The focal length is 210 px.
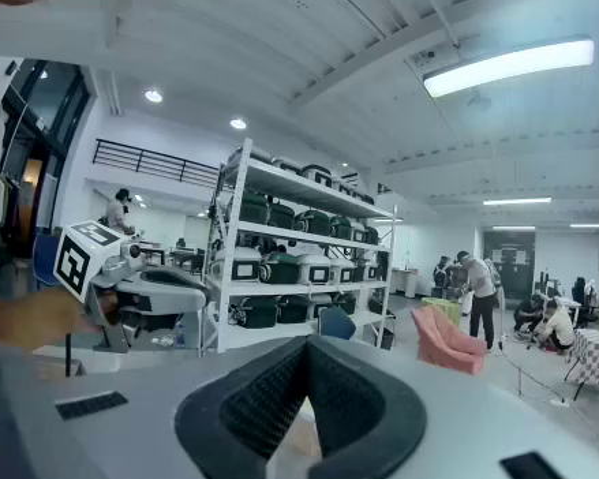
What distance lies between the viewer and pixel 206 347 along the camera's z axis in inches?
64.55

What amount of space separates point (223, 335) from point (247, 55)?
7.377 feet

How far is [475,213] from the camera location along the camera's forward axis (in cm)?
442.8

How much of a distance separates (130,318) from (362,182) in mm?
3145

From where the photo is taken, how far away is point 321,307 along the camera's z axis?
2026 millimetres

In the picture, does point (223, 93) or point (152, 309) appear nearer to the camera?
point (152, 309)

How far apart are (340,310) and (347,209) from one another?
1.164m

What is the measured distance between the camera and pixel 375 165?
117.21 inches

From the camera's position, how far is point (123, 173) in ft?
17.467

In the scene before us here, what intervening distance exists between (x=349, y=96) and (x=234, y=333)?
2.444m

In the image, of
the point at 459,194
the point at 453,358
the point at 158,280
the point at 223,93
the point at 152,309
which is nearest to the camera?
the point at 152,309

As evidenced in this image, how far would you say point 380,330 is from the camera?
2345 mm

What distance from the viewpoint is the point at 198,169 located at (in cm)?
668.2

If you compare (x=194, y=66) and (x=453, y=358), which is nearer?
(x=453, y=358)

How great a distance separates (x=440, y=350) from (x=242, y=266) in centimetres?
176.1

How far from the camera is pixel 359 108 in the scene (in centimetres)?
199.8

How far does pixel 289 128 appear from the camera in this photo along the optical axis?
2.283 meters

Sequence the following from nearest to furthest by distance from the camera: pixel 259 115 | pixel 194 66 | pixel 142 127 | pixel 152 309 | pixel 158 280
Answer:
pixel 152 309, pixel 158 280, pixel 194 66, pixel 259 115, pixel 142 127

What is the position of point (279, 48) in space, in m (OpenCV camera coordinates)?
(-0.192, -1.604, 1.343)

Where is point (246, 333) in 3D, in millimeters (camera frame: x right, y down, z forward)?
(-404, 710, 1458)

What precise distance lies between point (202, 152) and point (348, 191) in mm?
6425

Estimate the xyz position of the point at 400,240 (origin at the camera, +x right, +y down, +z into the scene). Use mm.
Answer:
(3156, 54, 6002)
